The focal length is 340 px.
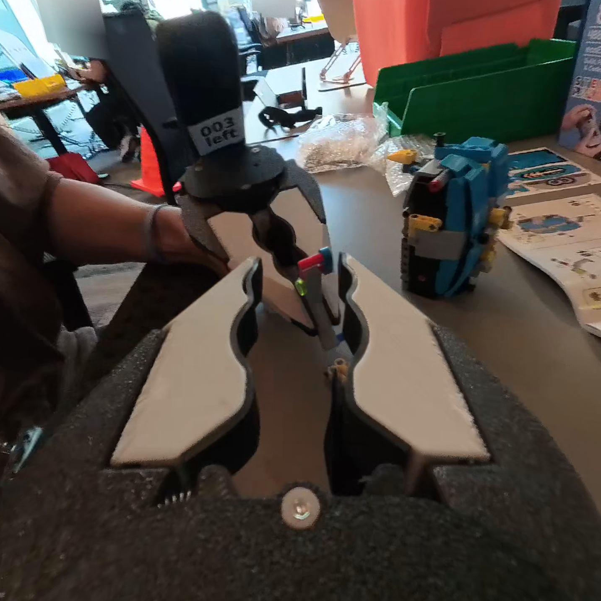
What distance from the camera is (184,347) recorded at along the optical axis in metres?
0.09

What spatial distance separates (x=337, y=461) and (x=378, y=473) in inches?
6.40

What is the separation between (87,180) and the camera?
2840mm

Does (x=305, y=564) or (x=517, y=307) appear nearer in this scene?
(x=305, y=564)

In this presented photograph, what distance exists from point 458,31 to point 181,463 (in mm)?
792

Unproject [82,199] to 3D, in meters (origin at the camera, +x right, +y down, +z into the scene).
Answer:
(-0.240, -0.113, 0.373)

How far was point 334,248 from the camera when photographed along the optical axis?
0.38m

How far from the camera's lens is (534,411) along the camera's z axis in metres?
0.21

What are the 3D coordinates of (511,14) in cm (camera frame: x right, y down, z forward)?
(37.4, -50.9, 58.0)

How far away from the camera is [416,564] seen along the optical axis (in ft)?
0.15

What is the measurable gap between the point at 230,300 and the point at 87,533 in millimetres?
64

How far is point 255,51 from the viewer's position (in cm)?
305.8

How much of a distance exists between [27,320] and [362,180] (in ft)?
1.49

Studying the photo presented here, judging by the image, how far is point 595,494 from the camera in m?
0.17

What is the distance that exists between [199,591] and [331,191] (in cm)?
49.4

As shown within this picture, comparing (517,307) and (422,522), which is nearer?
(422,522)

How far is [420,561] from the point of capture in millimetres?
47

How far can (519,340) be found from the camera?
0.25 m

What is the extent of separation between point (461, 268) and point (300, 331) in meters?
0.14

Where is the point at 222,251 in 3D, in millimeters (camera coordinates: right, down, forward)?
(-45, -30, 198)
